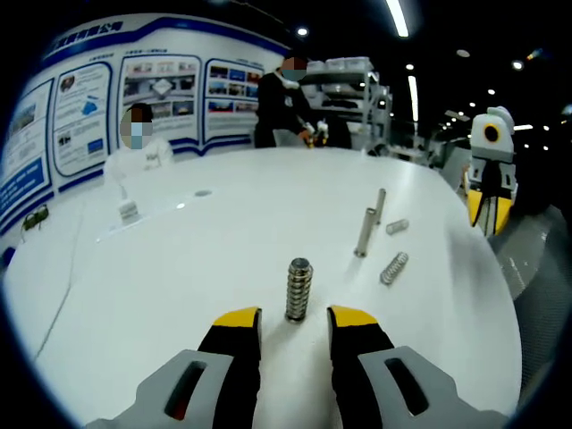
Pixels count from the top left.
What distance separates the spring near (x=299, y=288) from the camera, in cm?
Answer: 11 centimeters
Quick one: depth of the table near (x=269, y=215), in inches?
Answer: 12 inches
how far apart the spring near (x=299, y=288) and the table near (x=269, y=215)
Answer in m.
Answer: 0.20 meters
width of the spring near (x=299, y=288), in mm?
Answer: 15 millimeters
